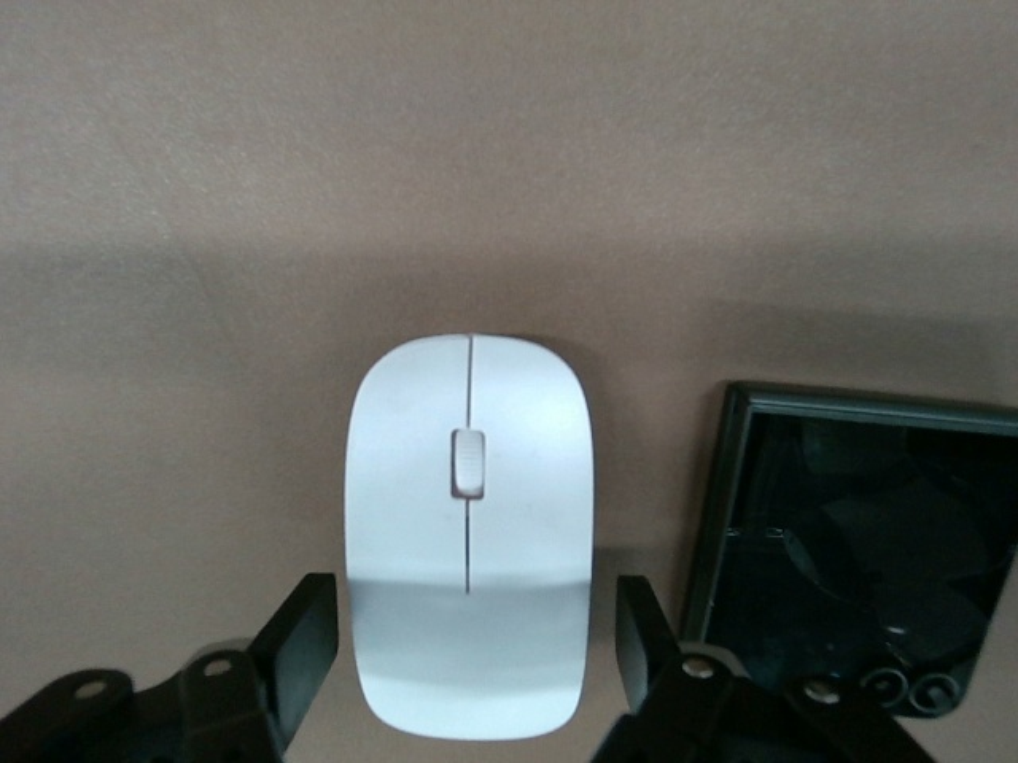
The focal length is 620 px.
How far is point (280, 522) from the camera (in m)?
0.160
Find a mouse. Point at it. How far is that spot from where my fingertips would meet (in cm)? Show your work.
Where the fingertips would meet: at (475, 621), depth ≈ 16.4 cm
Mouse: at (468, 480), depth ≈ 13.0 cm
Forward = object depth − fingertip depth = 13.0 − 16.4 = -3.4 cm
Right of the fingertips ≈ 0.1 cm
Down from the fingertips ≈ -4.3 cm
Total distance = √(forward² + right² + down²) = √((-3.4)² + 0.1² + (-4.3)²) = 5.5 cm
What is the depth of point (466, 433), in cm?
13.0
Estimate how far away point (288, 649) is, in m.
0.124
